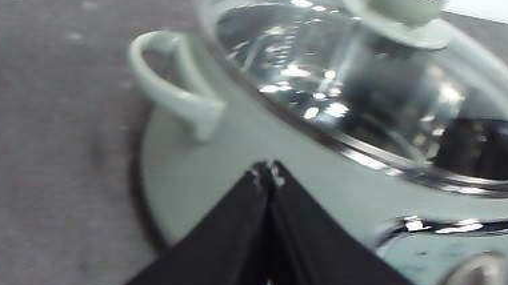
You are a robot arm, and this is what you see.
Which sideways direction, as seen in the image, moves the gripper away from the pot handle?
right

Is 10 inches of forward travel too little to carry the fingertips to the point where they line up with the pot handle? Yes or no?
no

